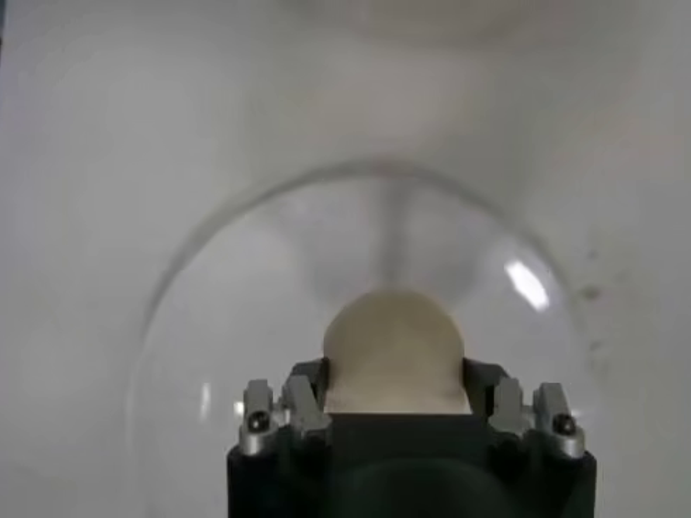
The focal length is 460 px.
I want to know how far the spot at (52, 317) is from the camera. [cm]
about 32.8 centimetres
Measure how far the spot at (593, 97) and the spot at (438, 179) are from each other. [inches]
about 5.8 inches
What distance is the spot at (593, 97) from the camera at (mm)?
about 361 millimetres
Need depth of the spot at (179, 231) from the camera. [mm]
about 337 millimetres
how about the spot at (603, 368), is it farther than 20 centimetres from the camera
yes
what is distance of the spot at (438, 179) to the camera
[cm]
about 34.8 centimetres
